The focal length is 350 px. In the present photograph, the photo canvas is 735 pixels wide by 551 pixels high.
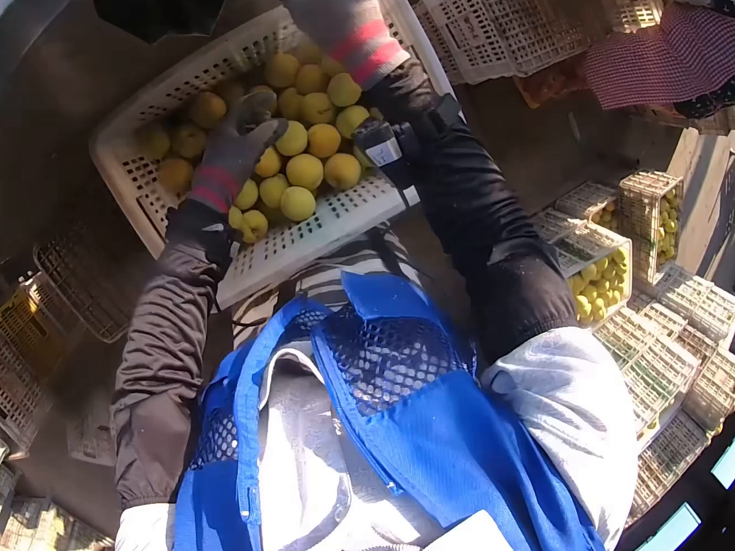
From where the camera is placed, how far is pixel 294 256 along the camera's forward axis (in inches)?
21.22

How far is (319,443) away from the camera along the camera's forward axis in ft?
0.70

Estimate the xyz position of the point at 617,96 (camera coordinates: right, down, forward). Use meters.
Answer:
(0.785, -0.518, 0.739)

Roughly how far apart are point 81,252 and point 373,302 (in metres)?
0.89

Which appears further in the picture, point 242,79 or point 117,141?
point 242,79

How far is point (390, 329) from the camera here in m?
0.25

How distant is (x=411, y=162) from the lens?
0.30 metres

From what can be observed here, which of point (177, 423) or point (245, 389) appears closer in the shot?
point (245, 389)

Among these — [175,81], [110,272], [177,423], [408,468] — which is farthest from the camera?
[110,272]

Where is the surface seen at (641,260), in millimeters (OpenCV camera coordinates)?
(1381, -44, 1323)

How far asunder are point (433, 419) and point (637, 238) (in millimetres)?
1733

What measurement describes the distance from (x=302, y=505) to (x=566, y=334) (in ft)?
0.71

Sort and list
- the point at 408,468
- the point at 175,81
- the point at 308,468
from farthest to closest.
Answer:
the point at 175,81, the point at 308,468, the point at 408,468

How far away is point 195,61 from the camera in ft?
1.23

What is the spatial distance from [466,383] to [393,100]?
9.16 inches

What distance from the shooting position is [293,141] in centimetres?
60.5

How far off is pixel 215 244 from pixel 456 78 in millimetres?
1026

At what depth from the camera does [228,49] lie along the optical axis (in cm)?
39.8

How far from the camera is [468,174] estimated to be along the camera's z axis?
30.9 centimetres

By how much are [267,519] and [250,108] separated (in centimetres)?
42.8

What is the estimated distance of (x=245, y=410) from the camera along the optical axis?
0.22 meters

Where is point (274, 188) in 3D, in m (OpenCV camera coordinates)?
(-0.177, -0.168, 0.634)

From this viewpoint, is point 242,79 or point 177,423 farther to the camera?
point 242,79
